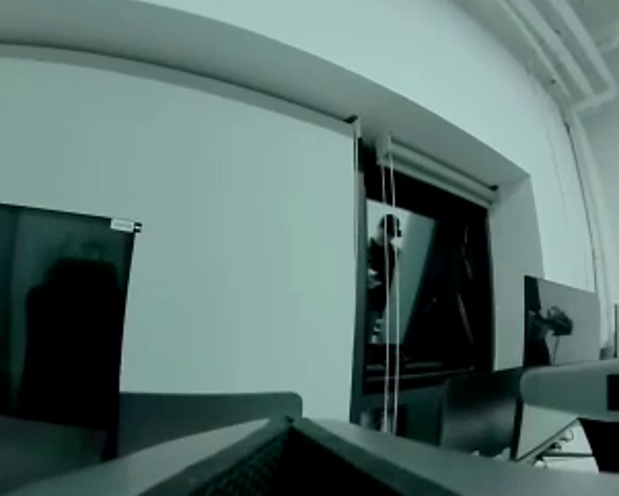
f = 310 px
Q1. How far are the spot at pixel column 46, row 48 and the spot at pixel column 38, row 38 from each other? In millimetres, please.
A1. 45 mm

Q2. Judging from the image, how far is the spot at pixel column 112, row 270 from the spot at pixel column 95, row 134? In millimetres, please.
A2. 512 mm

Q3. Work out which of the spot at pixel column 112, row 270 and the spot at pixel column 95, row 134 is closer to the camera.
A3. the spot at pixel column 112, row 270

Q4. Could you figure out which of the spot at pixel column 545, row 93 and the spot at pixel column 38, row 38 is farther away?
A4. the spot at pixel column 545, row 93

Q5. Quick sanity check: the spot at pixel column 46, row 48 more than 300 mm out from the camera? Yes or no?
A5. yes

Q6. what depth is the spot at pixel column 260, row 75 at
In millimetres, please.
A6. 790 mm

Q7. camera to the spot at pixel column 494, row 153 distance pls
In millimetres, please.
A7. 1133 mm

